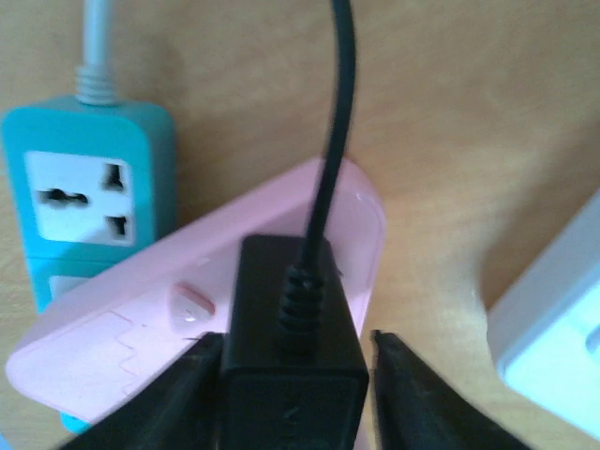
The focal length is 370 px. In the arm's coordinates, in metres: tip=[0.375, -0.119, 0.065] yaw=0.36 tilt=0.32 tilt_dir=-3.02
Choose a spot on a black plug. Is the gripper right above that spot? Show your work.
Black plug: at (286, 400)
Spot straight below the gripper: (344, 259)
Error right in the image ≈ 0.008 m, after correcting for the viewing angle (in raw pixels, the point is left of the landing spot)
Error up in the image ≈ 0.016 m, after correcting for the viewing angle (in raw pixels, the point is below the landing spot)
Image right, in the arm's axes = (cos(yaw), sin(yaw)) = (cos(0.36), sin(0.36)) = (0.936, 0.352)
Image up, in the arm's axes = (-sin(yaw), cos(yaw)) = (-0.352, 0.936)
Move = error right × image right + error up × image up = 0.008 × (0.936, 0.352) + 0.016 × (-0.352, 0.936) = (0.002, 0.018) m
Target = tip + move = (0.375, -0.119) + (0.002, 0.018) = (0.377, -0.101) m
Length of the move = √(0.002² + 0.018²) = 0.018 m
Lined up (within 0.02 m)? 0.018 < 0.02, so yes
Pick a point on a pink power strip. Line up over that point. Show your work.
Pink power strip: at (105, 339)
Spot straight below the gripper: (344, 259)
Error right in the image ≈ -0.064 m
Error up in the image ≈ -0.011 m
Image right, in the arm's axes = (cos(yaw), sin(yaw)) = (cos(0.36), sin(0.36)) = (0.936, 0.352)
Image up, in the arm's axes = (-sin(yaw), cos(yaw)) = (-0.352, 0.936)
Move = error right × image right + error up × image up = -0.064 × (0.936, 0.352) + (-0.011) × (-0.352, 0.936) = (-0.056, -0.033) m
Target = tip + move = (0.375, -0.119) + (-0.056, -0.033) = (0.319, -0.152) m
Length of the move = √((-0.056)² + (-0.033)²) = 0.065 m
Already lined up (within 0.02 m)? 0.065 ≥ 0.02, so no
